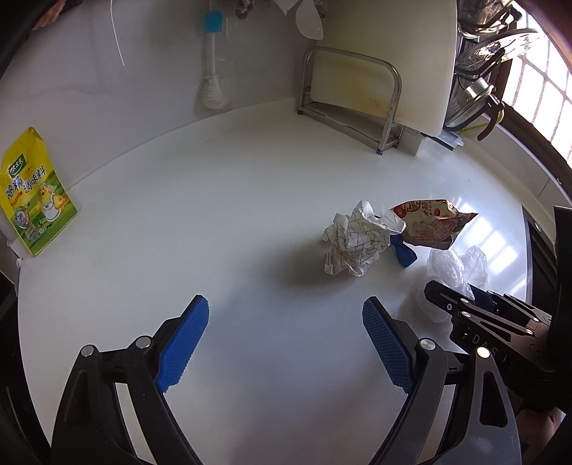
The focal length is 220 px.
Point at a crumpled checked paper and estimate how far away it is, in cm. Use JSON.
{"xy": [354, 238], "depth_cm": 15.8}
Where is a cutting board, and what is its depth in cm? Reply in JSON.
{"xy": [361, 86], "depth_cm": 29.8}
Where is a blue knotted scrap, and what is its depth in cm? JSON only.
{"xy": [404, 252], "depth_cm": 20.1}
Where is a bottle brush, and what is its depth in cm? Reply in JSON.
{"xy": [211, 72], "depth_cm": 26.5}
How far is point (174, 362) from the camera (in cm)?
6.8
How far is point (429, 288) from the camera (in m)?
0.157
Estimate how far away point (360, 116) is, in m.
0.361
